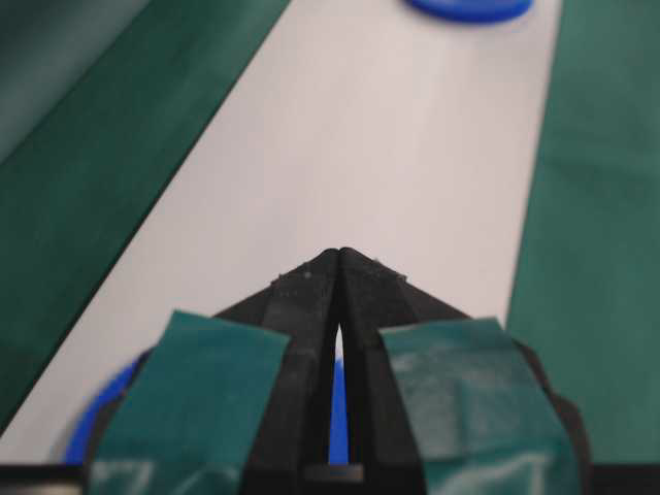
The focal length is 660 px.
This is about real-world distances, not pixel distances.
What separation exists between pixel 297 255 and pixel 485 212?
125mm

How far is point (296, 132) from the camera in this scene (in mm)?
471

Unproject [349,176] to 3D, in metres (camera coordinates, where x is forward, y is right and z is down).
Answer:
(0.439, 0.020, -0.044)

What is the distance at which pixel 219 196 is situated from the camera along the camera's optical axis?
428 millimetres

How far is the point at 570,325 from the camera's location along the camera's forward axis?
0.37 metres

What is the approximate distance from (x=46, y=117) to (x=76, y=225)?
0.389ft

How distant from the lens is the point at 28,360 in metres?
0.34

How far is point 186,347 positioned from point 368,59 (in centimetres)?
47.7

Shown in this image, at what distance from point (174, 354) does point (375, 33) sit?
20.13 inches

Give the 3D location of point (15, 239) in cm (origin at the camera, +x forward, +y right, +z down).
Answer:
(40.0, -18.5, -0.2)

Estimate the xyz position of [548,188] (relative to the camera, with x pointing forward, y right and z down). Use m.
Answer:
(0.435, 0.152, -0.037)

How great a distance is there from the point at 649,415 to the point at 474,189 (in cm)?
17.2

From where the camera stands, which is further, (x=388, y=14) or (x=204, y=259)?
(x=388, y=14)

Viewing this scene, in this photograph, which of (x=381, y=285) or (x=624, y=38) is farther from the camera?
(x=624, y=38)

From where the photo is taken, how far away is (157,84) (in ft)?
1.68

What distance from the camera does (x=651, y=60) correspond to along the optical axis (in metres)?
0.53

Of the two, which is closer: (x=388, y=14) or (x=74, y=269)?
(x=74, y=269)

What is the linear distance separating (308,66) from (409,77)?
0.08 metres

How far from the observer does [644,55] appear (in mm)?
536

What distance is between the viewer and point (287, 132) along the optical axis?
1.546ft

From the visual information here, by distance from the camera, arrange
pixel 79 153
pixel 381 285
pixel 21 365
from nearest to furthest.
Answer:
pixel 381 285, pixel 21 365, pixel 79 153

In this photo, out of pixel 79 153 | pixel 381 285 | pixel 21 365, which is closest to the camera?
pixel 381 285

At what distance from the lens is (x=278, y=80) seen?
0.51 m
